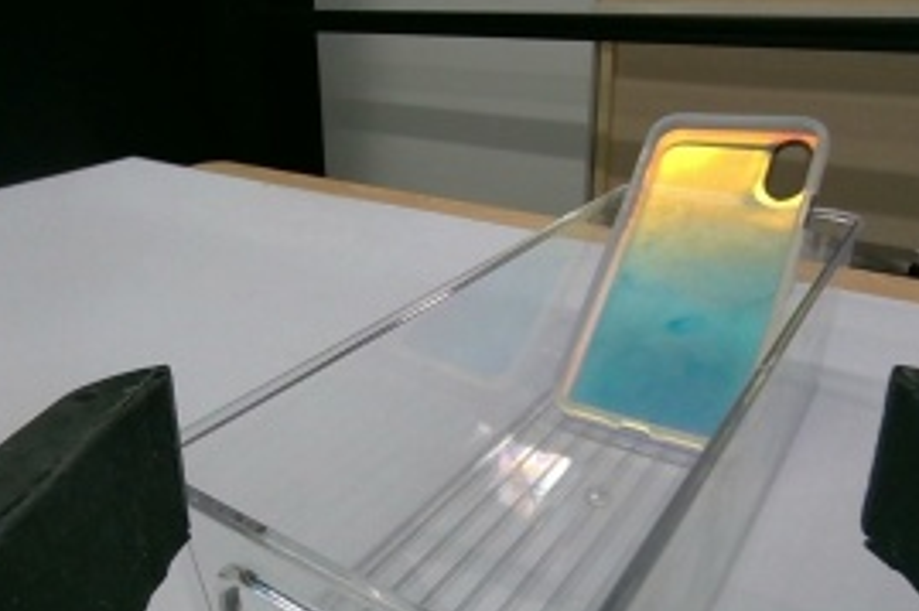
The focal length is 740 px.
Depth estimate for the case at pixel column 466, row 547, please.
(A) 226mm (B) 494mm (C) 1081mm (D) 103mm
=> (A)
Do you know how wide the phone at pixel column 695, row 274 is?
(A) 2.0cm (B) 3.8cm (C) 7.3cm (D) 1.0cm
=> (C)
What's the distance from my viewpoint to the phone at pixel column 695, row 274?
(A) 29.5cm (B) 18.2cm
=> (A)
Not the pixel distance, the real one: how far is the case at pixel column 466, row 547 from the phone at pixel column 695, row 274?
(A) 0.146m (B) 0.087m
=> (A)
